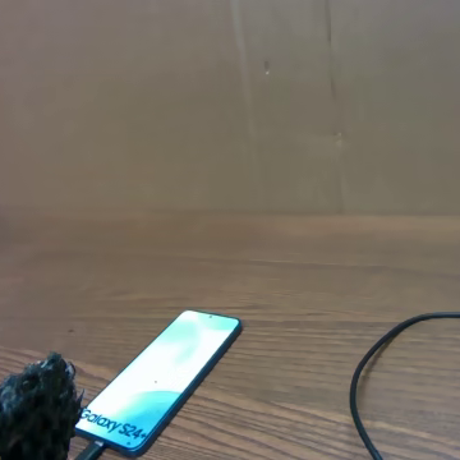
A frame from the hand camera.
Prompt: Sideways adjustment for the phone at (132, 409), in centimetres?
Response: Best guess: 12.6 cm left.

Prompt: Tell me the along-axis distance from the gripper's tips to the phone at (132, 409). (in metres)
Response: The phone at (132, 409) is 0.169 m ahead.

